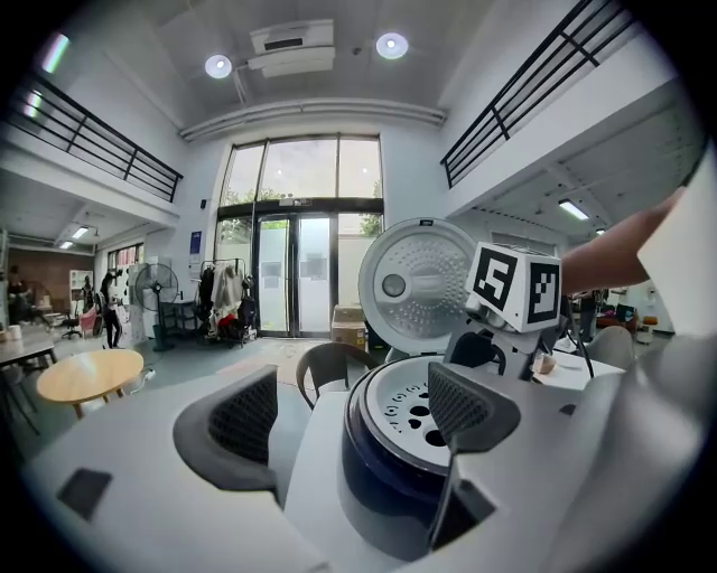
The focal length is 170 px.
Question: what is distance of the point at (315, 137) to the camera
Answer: Roughly 326 cm.

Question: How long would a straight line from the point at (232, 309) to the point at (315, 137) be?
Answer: roughly 421 cm

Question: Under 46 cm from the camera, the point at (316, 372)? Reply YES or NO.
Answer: NO

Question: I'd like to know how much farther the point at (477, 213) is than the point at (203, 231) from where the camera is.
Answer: By about 45 cm.

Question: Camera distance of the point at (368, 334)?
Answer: Approximately 278 cm.

